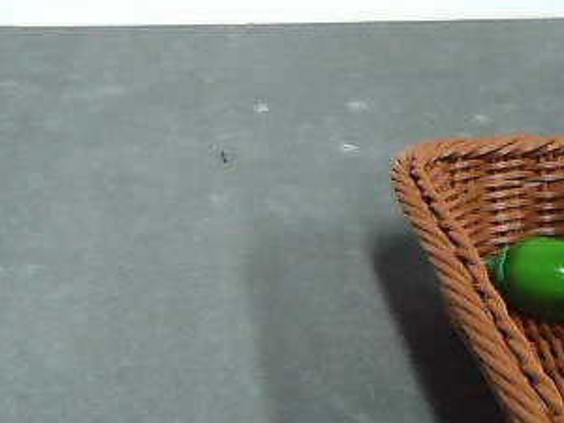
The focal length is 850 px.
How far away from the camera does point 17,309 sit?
0.369 meters

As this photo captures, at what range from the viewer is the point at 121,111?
1.909 feet

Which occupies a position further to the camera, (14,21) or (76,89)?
(14,21)

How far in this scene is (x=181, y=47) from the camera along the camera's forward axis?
2.333 ft

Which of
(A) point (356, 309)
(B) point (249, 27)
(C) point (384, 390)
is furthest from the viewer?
(B) point (249, 27)

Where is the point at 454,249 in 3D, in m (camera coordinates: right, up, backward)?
(0.059, -0.013, -0.302)

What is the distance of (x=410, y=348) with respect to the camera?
1.169ft

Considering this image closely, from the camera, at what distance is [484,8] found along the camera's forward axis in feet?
2.625

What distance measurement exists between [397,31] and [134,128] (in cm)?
30.3

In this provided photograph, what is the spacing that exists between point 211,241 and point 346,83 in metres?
0.253

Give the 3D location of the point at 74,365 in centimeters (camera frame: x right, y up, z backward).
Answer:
(-8.4, -6.2, -33.5)

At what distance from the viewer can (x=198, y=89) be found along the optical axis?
624 mm

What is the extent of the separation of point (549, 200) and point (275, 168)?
0.553 feet

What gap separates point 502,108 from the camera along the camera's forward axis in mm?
603

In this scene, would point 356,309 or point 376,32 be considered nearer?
point 356,309

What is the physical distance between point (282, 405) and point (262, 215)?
0.154m

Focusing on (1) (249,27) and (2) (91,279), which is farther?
(1) (249,27)

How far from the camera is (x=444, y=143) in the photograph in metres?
0.389

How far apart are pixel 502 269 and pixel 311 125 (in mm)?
243

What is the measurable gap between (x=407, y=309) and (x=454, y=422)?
0.075 m

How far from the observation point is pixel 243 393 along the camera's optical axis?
1.067 feet

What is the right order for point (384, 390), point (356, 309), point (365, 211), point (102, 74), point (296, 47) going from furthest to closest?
point (296, 47), point (102, 74), point (365, 211), point (356, 309), point (384, 390)

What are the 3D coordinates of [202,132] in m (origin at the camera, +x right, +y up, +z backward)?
(-0.052, 0.051, -0.555)
